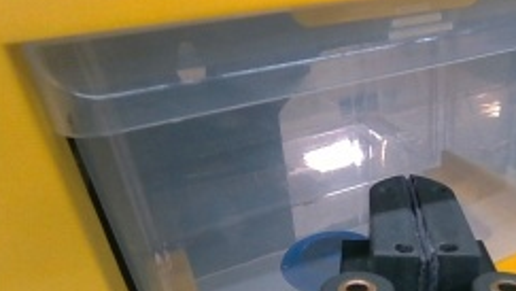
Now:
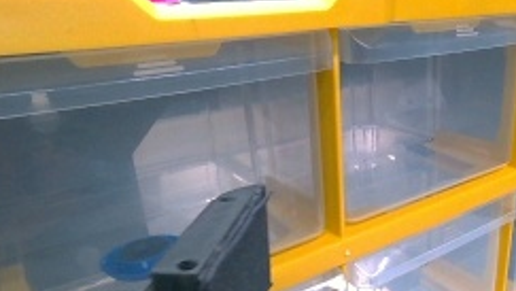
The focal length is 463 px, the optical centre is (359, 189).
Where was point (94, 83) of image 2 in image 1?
[334, 55]
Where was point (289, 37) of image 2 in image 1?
out of view
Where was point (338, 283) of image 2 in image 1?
out of view
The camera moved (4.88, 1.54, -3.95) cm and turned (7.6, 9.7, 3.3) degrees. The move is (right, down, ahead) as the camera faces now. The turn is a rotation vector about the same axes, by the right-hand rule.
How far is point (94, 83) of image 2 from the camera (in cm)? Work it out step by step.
In image 1: (334, 55)
Lens distortion: small
Corrected for the turn = (334, 55) rotated by (-7.6, -9.7, -3.3) degrees = (250, 121)
Disparity in x = 250 - 94 = 156 px
Pixels from centre = 250 - 359 = -109 px
Depth = (focal length * move right - pixels from centre * move ahead) / disparity = (463 * 4.88 - (-109) * (-3.95)) / 156 = (2259.44 - 430.55) / 156 = 1828.89 / 156 = 11.7 cm
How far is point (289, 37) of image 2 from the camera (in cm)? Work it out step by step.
In image 1: out of view, so can't triangulate
Depth by eye ≈ 14.4 cm
